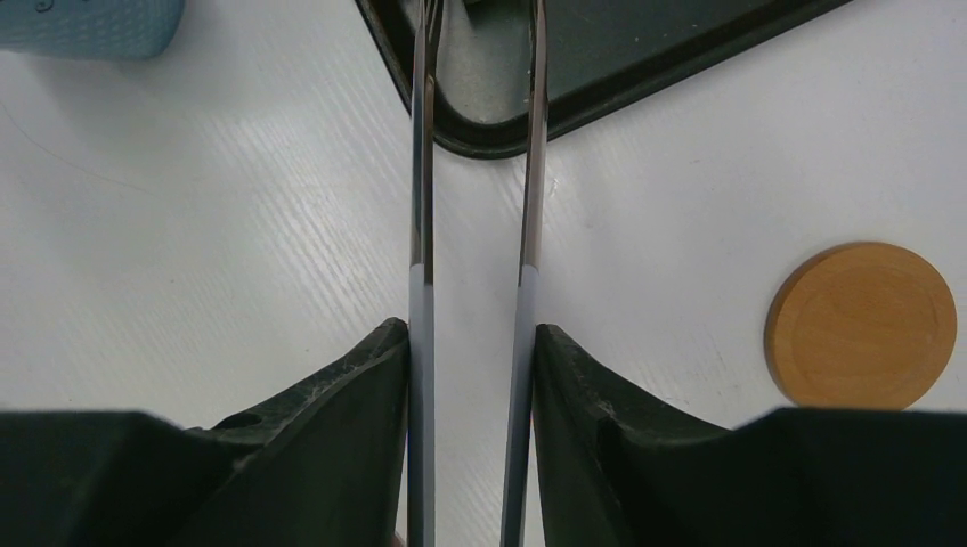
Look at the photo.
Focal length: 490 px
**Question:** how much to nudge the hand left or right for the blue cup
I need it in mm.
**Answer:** Left 129 mm

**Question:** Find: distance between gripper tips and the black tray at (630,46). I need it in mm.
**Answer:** Approx. 152 mm

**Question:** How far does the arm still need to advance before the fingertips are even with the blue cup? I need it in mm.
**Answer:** Approx. 81 mm

